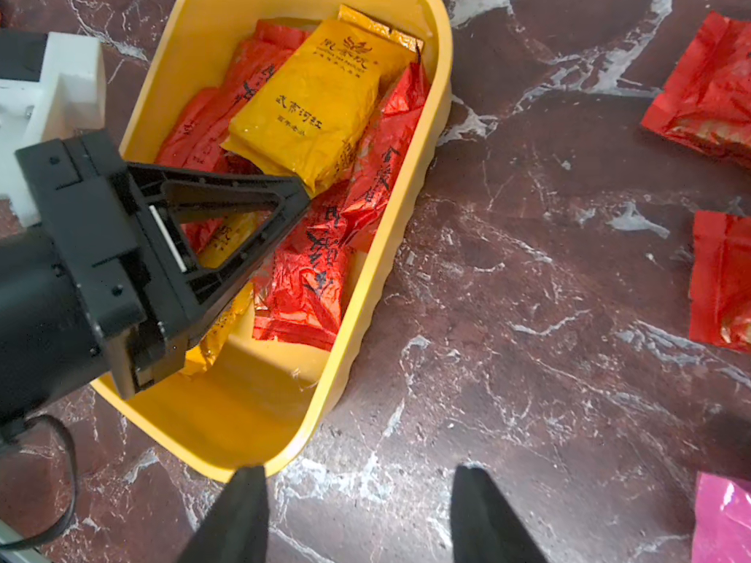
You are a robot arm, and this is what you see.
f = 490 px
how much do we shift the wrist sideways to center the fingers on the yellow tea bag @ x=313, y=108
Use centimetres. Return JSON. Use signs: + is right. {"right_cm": -2.4}
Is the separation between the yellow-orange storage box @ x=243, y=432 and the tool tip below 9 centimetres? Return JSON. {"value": false}
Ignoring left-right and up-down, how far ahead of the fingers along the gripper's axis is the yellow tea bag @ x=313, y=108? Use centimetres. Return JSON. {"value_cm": 18.4}
